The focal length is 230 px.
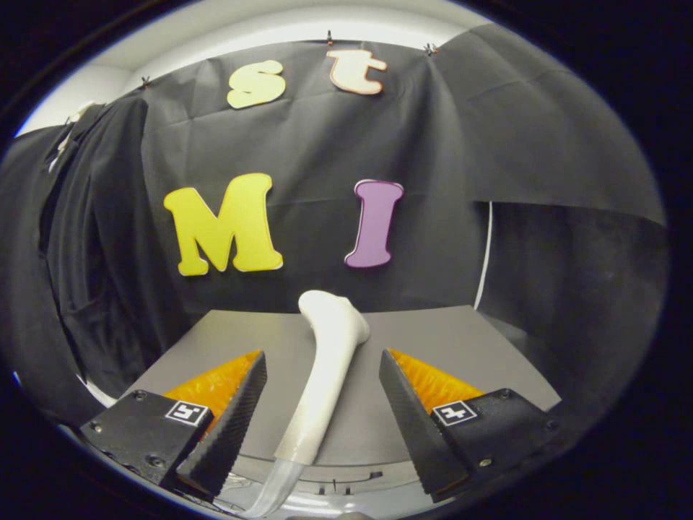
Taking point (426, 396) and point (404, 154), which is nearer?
point (426, 396)

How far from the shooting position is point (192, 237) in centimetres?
56.9

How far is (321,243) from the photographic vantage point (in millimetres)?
673

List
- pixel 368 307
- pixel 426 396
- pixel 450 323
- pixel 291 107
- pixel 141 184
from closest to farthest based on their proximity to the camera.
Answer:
pixel 426 396
pixel 141 184
pixel 450 323
pixel 291 107
pixel 368 307

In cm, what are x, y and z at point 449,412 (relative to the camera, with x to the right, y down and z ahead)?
(4.3, 6.9, 6.6)

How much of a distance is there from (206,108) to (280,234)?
585 mm

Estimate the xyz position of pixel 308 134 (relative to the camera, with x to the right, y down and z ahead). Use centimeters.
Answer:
(-10.0, -41.1, 56.6)

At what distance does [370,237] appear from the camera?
70.5cm

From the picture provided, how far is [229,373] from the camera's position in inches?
4.02

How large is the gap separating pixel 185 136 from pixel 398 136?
67.8 cm

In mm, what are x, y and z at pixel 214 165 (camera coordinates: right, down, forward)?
(-381, -324, 546)

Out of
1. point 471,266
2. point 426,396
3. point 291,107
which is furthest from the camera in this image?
point 471,266

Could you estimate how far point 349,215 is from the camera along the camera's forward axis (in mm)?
663

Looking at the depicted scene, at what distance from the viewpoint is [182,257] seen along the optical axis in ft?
1.900

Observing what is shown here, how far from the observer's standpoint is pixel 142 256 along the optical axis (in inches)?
9.20

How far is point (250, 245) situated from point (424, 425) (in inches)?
25.12

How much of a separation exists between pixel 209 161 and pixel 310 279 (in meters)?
0.523

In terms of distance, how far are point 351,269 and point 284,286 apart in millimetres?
215

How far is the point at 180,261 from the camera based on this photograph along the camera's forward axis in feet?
1.910

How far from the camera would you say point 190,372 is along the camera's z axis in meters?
0.222

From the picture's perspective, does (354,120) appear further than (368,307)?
No

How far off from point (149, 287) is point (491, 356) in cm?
50.4

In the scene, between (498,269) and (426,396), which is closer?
(426,396)
